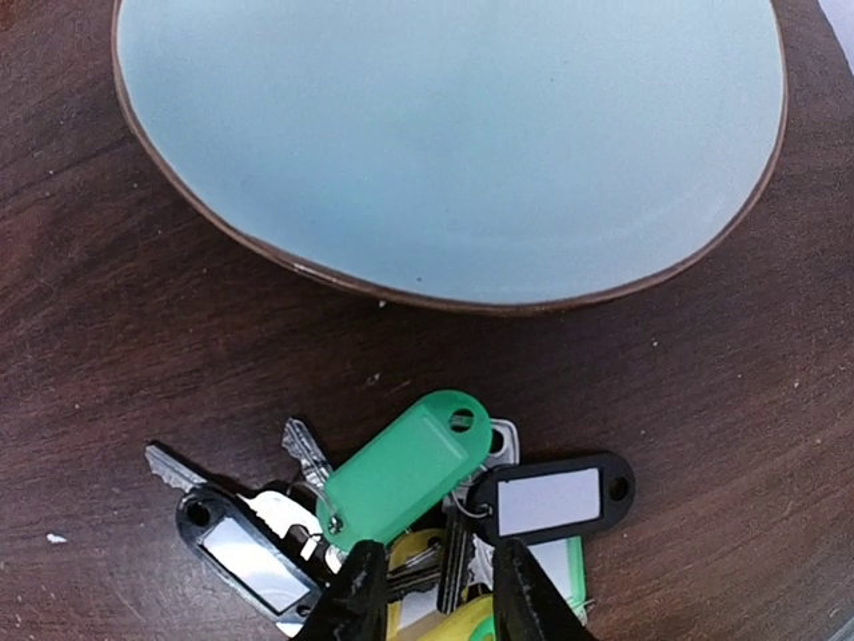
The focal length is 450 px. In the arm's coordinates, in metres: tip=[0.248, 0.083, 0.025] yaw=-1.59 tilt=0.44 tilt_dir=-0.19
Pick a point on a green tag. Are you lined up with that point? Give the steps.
Green tag: at (434, 446)
Going straight down, the gripper lands at: (435, 537)
Error right in the picture ≈ 0.001 m
Error up in the picture ≈ 0.025 m
Picture right, in the arm's axes = (cos(yaw), sin(yaw)) = (cos(-1.59), sin(-1.59)) = (-0.019, -1.000)
Picture up, in the arm's axes = (-sin(yaw), cos(yaw)) = (1.000, -0.019)
Move = error right · picture right + error up · picture up = 0.001 · (-0.019, -1.000) + 0.025 · (1.000, -0.019) = (0.025, -0.001) m
Goal = tip + move = (0.248, 0.083) + (0.025, -0.001) = (0.273, 0.082) m
Length of the move = √(0.025² + (-0.001)²) = 0.025 m
Lined up (within 0.02 m)? 0.025 ≥ 0.02, so no
